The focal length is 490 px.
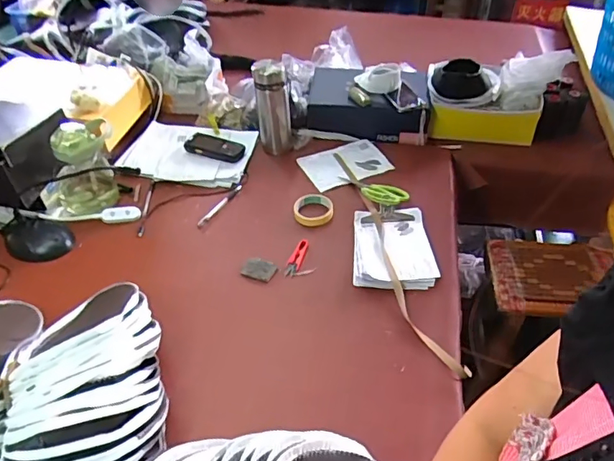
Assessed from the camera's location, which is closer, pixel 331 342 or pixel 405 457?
pixel 405 457

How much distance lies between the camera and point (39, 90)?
1435mm

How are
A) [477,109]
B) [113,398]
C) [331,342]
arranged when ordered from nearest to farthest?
[113,398]
[331,342]
[477,109]

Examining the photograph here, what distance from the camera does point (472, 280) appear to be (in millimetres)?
1581

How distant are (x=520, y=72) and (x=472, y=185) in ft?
0.943

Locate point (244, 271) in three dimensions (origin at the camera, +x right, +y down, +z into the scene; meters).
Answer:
(-0.120, 0.083, 0.984)

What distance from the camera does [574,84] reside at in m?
1.173

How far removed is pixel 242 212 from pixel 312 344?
352 mm

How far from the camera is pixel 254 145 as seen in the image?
4.118 ft

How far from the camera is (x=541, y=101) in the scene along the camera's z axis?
1.142 meters

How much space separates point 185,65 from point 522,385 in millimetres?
1317

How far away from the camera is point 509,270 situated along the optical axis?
114.9 cm

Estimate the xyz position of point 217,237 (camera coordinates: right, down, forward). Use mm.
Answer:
(-182, 17, 1046)

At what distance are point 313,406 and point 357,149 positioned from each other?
26.62 inches

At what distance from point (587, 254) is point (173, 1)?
2.150 metres

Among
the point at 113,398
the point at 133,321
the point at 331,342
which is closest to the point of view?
the point at 113,398

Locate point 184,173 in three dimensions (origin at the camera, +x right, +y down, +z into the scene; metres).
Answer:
(-0.278, -0.129, 1.179)

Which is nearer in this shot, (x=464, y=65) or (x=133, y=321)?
(x=133, y=321)

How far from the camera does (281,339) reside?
0.903 metres

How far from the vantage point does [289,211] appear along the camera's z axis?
1086 mm

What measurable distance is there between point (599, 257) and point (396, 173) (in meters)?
0.550

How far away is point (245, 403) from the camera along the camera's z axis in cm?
80.6

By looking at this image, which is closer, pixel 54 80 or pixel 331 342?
pixel 331 342
